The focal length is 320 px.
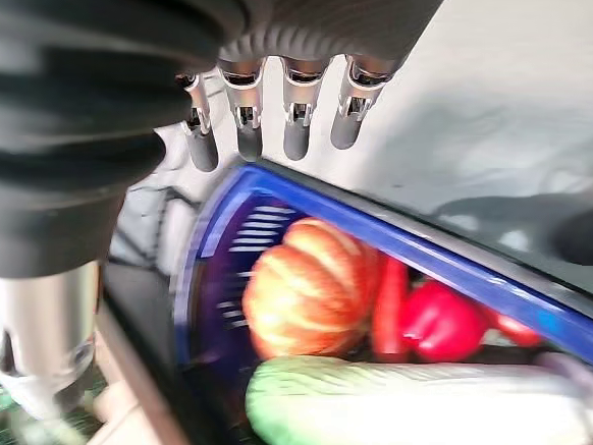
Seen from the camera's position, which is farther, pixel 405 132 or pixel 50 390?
pixel 405 132

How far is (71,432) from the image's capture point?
0.371 meters

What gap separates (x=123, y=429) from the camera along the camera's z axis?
0.360m

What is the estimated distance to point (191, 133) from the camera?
145 mm

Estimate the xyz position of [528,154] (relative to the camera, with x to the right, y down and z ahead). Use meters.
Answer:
(0.375, -0.111, 0.576)

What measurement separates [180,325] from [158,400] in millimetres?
105

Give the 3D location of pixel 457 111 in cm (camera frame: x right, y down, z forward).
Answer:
(29.2, -20.3, 63.7)

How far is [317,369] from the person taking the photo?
1.239ft

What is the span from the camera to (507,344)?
1.301 ft

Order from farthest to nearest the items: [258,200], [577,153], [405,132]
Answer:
1. [405,132]
2. [577,153]
3. [258,200]

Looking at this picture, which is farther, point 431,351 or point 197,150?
point 431,351

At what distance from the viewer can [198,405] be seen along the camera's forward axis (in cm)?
40.3

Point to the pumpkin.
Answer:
[308, 288]

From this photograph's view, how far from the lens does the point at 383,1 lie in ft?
0.248

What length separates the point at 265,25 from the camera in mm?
74

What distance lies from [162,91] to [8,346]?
5.7 centimetres

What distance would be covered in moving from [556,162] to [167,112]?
657 mm

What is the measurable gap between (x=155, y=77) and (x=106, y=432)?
457mm
